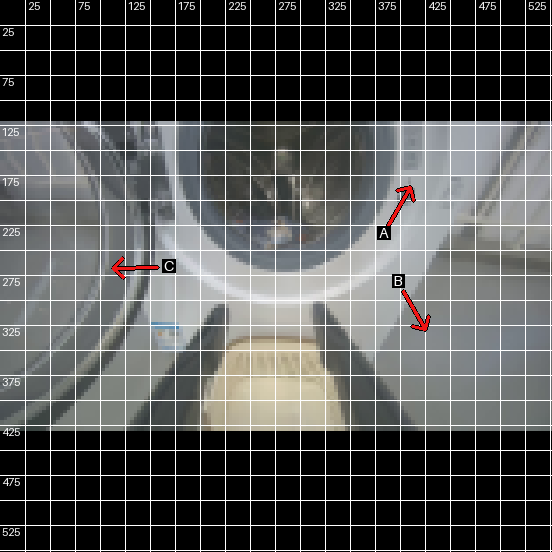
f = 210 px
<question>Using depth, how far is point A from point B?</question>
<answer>0.571 meters.</answer>
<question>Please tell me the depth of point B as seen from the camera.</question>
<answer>0.693 meters.</answer>
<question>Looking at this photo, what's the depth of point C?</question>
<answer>0.244 meters.</answer>
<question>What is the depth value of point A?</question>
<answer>0.326 meters.</answer>
